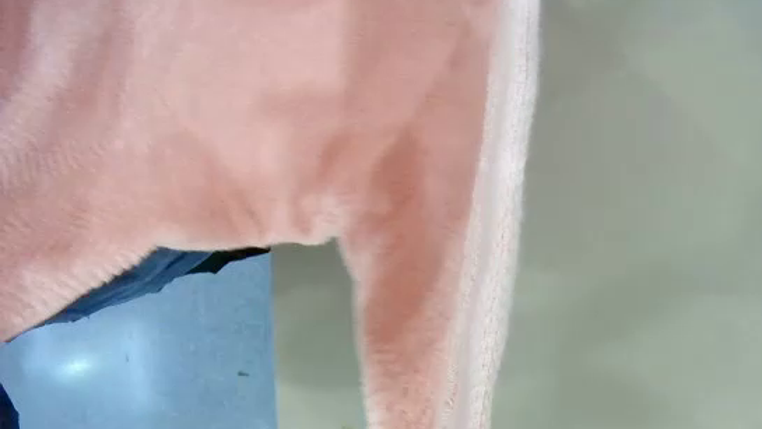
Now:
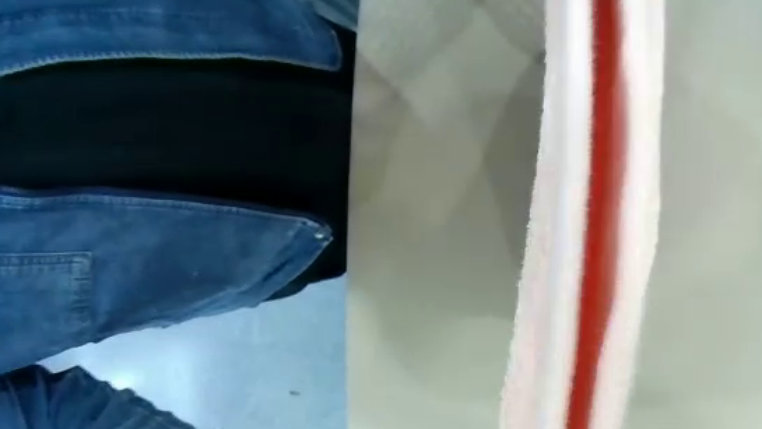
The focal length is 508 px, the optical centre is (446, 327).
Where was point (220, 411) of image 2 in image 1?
[171, 393]
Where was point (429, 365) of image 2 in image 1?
[358, 350]
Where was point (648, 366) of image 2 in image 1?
[589, 352]
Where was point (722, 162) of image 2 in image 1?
[672, 134]
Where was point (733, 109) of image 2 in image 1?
[686, 78]
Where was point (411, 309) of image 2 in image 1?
[338, 291]
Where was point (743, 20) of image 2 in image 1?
out of view
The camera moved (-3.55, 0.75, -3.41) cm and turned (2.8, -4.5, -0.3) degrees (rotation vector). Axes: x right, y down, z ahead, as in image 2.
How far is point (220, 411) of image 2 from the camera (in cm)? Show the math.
In image 1: (171, 393)
Lens distortion: too large to triangulate
Depth by eye ≈ 191.5 cm
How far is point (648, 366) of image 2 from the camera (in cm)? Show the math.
In image 1: (589, 352)
Lens distortion: too large to triangulate
Depth by eye ≈ 53.3 cm
